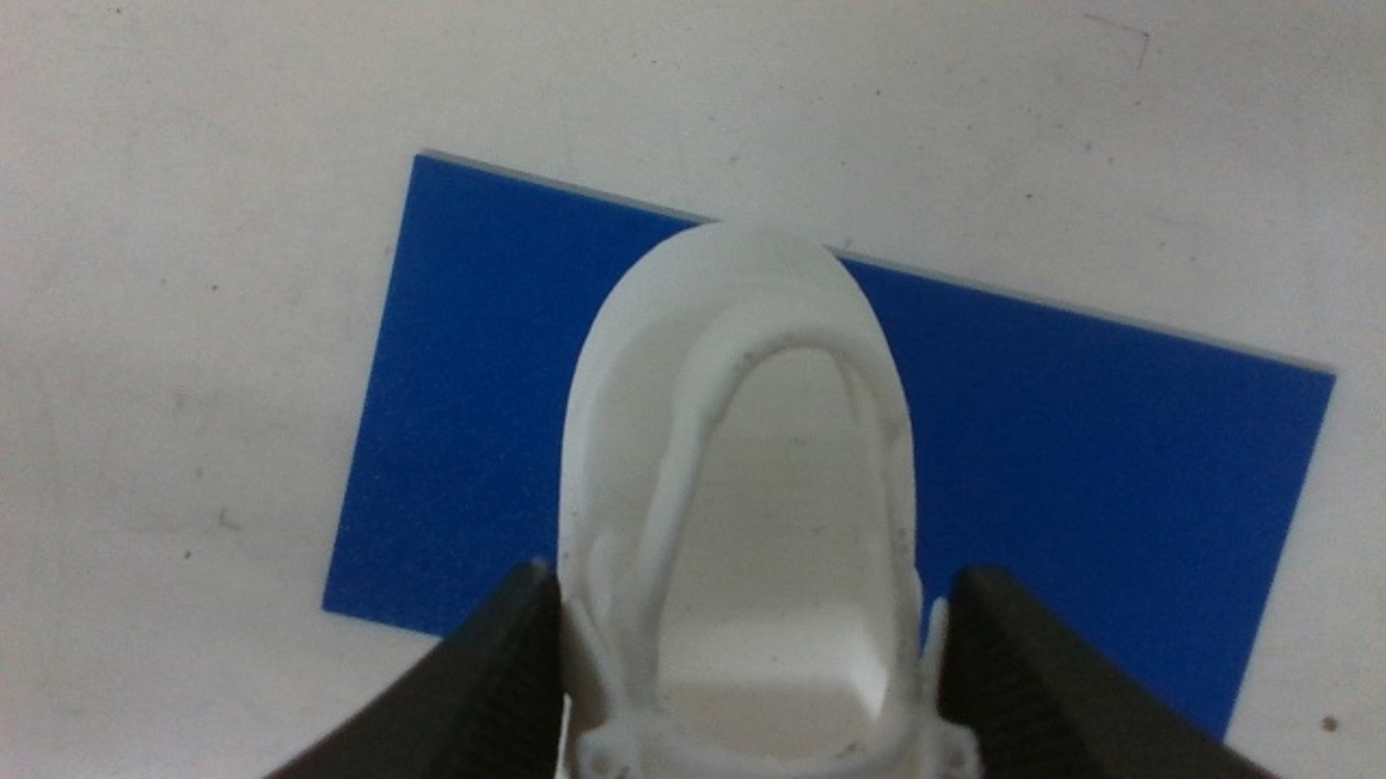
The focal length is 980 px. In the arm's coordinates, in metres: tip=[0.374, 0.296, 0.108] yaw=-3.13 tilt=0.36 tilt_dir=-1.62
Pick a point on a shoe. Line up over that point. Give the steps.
Shoe: at (748, 498)
Spot straight below the gripper: (729, 619)
Error right in the picture ≈ 0.003 m
Error up in the picture ≈ 0.016 m
Picture right, in the arm's axes = (cos(yaw), sin(yaw)) = (cos(-3.13), sin(-3.13)) = (-1.000, -0.012)
Picture up, in the arm's axes = (-sin(yaw), cos(yaw)) = (0.012, -1.000)
Move = error right × picture right + error up × picture up = 0.003 × (-1.000, -0.012) + 0.016 × (0.012, -1.000) = (-0.003, -0.016) m
Goal = tip + move = (0.374, 0.296) + (-0.003, -0.016) = (0.371, 0.280) m
Length of the move = √((-0.003)² + (-0.016)²) = 0.016 m
Already lined up (within 0.02 m)? 0.016 < 0.02, so yes
